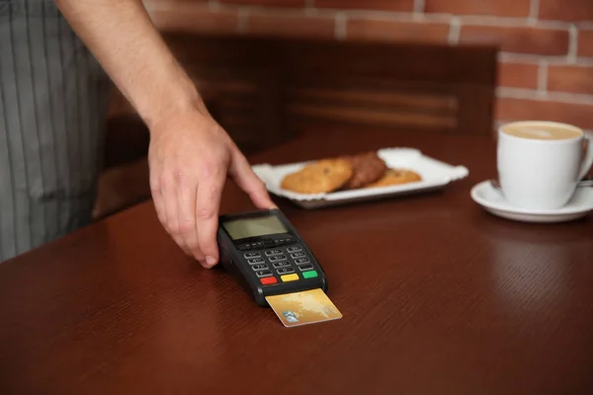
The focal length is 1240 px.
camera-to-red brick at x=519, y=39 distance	2.2 metres
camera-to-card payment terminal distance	1.2 metres
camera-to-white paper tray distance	1.6 metres
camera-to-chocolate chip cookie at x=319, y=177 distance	1.4 metres
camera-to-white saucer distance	1.4 metres
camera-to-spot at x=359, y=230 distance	1.4 metres
